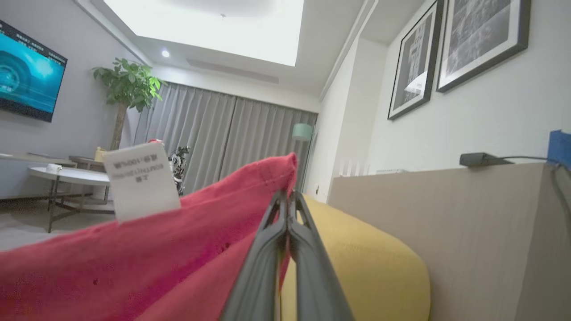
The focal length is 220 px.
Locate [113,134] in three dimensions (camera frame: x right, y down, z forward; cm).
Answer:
(-239.2, -60.8, 301.2)

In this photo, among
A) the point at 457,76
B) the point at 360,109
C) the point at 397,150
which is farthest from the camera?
the point at 360,109

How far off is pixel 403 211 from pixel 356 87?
1.485 m

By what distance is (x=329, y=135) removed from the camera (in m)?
2.325

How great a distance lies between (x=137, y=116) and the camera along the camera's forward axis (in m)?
3.640

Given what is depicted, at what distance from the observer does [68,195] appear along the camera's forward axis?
2.436m

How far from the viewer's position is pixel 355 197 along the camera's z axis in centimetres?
125.0

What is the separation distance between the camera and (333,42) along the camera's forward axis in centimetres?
240.8

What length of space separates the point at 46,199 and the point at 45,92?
3.757 feet

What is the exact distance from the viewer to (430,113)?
1.142m

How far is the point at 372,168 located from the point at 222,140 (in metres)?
2.747

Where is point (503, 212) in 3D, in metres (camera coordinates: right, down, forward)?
(0.419, 0.065, 0.409)

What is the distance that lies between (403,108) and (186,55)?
3409 millimetres

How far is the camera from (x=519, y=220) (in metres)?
0.377

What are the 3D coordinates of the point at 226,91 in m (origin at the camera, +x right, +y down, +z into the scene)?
(-1.008, -1.482, 3.747)

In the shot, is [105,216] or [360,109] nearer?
[360,109]

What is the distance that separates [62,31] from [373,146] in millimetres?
3349

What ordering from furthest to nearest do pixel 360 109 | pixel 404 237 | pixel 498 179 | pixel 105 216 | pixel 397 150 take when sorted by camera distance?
1. pixel 105 216
2. pixel 360 109
3. pixel 397 150
4. pixel 404 237
5. pixel 498 179

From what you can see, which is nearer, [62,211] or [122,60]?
[62,211]

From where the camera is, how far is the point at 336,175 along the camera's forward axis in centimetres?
187.2

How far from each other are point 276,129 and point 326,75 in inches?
46.95

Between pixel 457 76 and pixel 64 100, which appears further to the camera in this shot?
pixel 64 100

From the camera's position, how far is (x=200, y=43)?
116.38 inches
